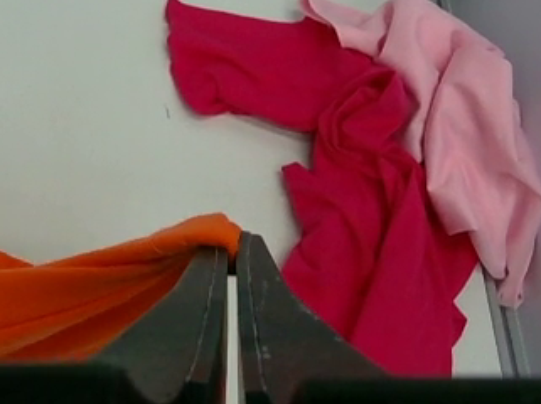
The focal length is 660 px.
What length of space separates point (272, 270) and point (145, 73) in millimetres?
486

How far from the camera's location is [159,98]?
570 mm

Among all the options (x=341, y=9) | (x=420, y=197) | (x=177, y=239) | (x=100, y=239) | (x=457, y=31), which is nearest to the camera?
(x=177, y=239)

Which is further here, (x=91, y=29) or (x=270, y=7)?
(x=270, y=7)

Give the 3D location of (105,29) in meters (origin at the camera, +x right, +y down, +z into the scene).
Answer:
(-0.150, -0.157, 0.583)

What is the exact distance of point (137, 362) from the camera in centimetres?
7.9

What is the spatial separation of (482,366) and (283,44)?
339mm

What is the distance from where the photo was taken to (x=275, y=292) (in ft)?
0.36

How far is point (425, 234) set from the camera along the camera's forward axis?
1.789ft

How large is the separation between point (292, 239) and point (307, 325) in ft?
1.51

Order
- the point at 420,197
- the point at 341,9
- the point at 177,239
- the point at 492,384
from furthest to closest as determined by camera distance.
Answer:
the point at 341,9, the point at 420,197, the point at 177,239, the point at 492,384

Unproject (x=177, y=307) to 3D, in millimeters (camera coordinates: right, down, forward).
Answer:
(-14, 16, 101)

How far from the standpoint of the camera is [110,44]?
0.58 m

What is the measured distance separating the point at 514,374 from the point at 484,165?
0.18 metres

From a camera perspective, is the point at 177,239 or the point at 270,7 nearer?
the point at 177,239

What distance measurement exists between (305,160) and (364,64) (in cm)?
10.0

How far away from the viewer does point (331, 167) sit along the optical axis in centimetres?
56.0

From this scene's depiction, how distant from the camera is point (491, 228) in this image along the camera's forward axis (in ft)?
1.87

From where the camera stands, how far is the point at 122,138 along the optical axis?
0.54 m

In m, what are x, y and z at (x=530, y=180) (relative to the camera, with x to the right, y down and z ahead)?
(0.214, -0.018, 0.552)

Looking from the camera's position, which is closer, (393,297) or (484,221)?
(393,297)

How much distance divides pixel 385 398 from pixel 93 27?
23.40 inches

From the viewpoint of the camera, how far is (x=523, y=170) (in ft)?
1.79
